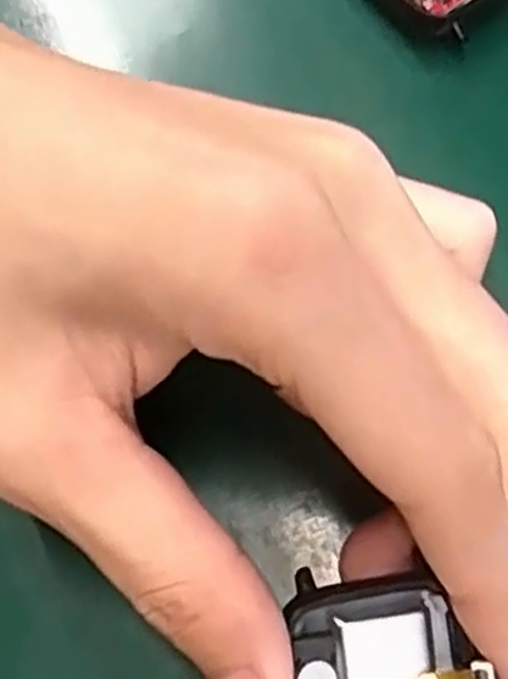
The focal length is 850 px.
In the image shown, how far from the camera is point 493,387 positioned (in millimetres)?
138

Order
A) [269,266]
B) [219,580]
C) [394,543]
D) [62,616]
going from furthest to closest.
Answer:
1. [62,616]
2. [394,543]
3. [219,580]
4. [269,266]

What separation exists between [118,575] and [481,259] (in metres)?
0.093

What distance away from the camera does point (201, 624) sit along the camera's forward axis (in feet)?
0.456

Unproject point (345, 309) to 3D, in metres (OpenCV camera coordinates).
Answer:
(0.013, -0.004, 0.119)

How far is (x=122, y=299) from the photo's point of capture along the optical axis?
13.0 cm

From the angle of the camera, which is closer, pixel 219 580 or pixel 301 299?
pixel 301 299

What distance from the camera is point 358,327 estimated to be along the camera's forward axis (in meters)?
0.120

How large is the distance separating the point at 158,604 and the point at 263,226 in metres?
0.065

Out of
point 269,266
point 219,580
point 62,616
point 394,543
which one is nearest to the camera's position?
point 269,266

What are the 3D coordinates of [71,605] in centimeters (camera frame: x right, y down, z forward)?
(-3.7, 5.4, 17.8)

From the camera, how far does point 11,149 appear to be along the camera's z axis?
0.476 ft

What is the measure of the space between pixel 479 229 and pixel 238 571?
0.084m

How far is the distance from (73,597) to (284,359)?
0.087 meters

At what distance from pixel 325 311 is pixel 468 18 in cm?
12.6

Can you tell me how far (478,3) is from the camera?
0.676 feet

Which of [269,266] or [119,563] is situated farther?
[119,563]

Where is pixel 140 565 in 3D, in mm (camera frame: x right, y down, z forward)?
(-18, 36, 139)

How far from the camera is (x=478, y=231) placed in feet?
0.562

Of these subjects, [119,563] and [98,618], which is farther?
[98,618]

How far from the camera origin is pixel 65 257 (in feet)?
0.430

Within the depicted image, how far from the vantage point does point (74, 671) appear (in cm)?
17.5

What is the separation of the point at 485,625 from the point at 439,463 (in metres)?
0.034
